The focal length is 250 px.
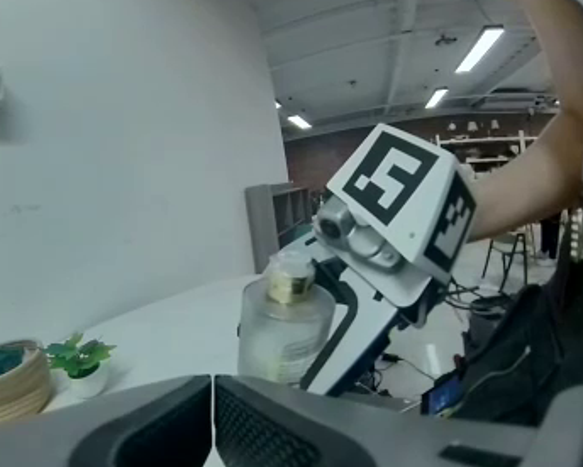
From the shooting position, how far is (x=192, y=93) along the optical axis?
963mm

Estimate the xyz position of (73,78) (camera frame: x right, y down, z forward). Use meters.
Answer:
(-0.531, -0.430, 0.448)

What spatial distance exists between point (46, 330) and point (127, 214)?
386 millimetres

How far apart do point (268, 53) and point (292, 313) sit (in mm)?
3530

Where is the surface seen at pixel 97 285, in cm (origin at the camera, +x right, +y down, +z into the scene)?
(-47.9, 13.3, 50.9)

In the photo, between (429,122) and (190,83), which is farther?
(429,122)

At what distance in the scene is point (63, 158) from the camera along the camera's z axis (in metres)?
0.434

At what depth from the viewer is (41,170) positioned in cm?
38.0

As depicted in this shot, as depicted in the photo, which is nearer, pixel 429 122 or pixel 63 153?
pixel 63 153

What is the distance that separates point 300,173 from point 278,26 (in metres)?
3.103

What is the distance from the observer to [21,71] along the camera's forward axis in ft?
1.018

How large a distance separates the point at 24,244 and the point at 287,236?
1.284 metres

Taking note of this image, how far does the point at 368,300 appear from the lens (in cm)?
17.6

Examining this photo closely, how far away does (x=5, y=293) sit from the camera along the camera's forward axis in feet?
0.949

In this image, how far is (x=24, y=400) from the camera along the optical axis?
0.185 meters

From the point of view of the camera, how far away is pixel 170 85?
2.711 feet

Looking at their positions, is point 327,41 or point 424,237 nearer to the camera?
point 424,237

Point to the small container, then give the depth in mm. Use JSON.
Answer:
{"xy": [283, 325], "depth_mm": 159}
